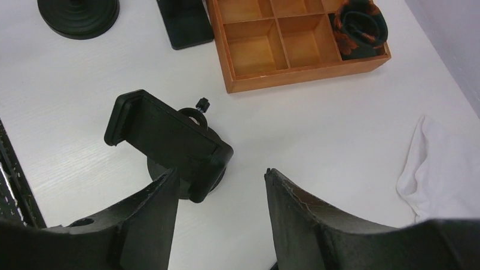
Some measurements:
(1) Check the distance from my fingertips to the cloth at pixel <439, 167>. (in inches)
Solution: Close to 17.6 inches.
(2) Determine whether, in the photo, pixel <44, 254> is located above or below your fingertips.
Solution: Pixel <44, 254> appears below the fingertips in the photo.
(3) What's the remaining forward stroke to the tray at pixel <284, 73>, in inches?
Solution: Roughly 9.1 inches ahead of the tips.
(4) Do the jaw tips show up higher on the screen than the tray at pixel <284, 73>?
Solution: No.
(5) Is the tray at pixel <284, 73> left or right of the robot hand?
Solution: Right, no doubt.
